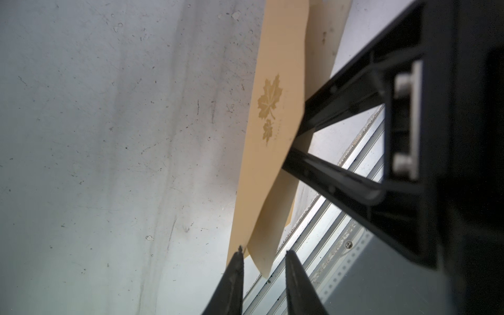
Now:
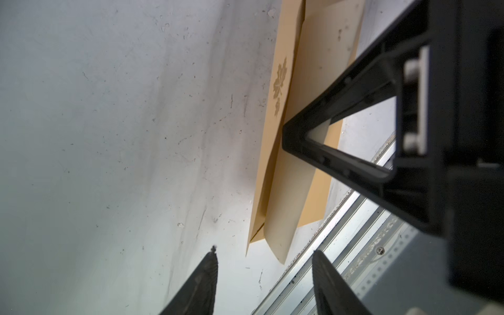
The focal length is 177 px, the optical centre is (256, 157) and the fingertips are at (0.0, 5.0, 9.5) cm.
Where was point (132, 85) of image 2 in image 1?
[82, 91]
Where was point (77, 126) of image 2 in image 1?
[17, 139]
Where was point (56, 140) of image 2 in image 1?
out of view
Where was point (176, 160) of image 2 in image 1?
[139, 171]
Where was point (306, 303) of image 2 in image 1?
[281, 302]
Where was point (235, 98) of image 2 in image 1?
[202, 104]
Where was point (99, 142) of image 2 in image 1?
[47, 156]
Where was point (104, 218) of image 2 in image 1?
[59, 238]
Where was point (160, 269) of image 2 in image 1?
[129, 285]
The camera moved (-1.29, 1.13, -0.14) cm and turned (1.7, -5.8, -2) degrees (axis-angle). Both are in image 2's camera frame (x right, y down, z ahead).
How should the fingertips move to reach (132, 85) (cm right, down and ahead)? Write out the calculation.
Match in image 1: (82, 91)
Lens distortion: small
Corrected for the turn = (82, 91) rotated by (-1.7, 5.8, 2) degrees = (118, 97)
Parallax in x = 118 - 132 = -14 px
Pixels from centre = 118 - 256 = -138 px
Depth = (focal length * move right - pixels from centre * move ahead) / parallax = (177 * (-1.29) - (-138) * (-0.14)) / (-14) = (-228.33 - 19.32) / (-14) = -247.65 / (-14) = 17.7 cm
Right of the camera: about -12.5 cm
Down from the camera: about -6.7 cm
Offset = (right, down, depth) - fingertips = (-12.5, -6.7, 17.7) - (0.0, 5.0, 9.5) = (-12.5, -11.7, 8.2) cm
Between the fingers? no
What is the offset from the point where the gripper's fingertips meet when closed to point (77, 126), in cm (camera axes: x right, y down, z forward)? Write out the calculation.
Match in image 1: (17, 139)
Lens distortion: small
Corrected for the turn = (17, 139) rotated by (-1.7, 5.8, 2) degrees = (63, 139)
Parallax in x = 63 - 77 = -14 px
Pixels from centre = 63 - 256 = -193 px
Depth = (focal length * move right - pixels from centre * move ahead) / parallax = (177 * (-1.29) - (-193) * (-0.14)) / (-14) = (-228.33 - 27.02) / (-14) = -255.35 / (-14) = 18.2 cm
Right of the camera: about -18.5 cm
Down from the camera: about -2.9 cm
Offset = (right, down, depth) - fingertips = (-18.5, -2.9, 18.2) - (0.0, 5.0, 9.5) = (-18.5, -7.9, 8.7) cm
Between the fingers? no
